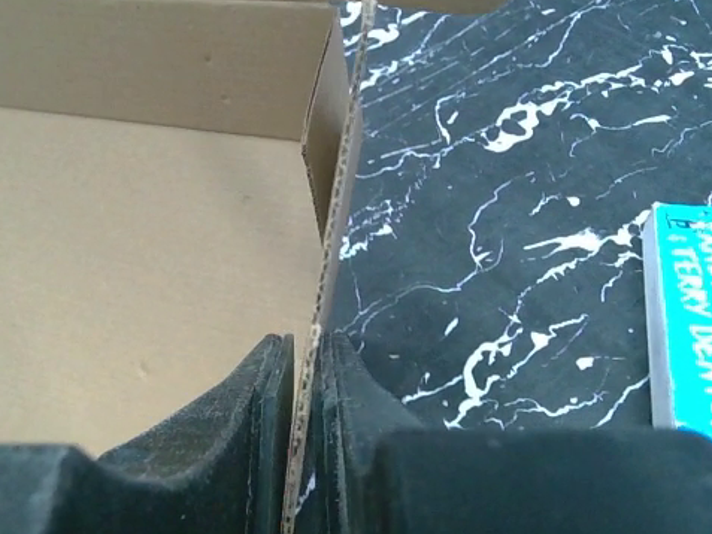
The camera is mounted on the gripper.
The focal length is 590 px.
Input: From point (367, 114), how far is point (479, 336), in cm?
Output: 16.6 cm
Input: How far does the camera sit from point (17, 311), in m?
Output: 0.227 m
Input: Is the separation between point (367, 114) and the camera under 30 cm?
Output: No
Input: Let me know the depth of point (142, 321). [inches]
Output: 8.8 in
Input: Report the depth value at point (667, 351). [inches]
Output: 8.9 in
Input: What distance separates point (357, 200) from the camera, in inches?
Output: 12.9 in
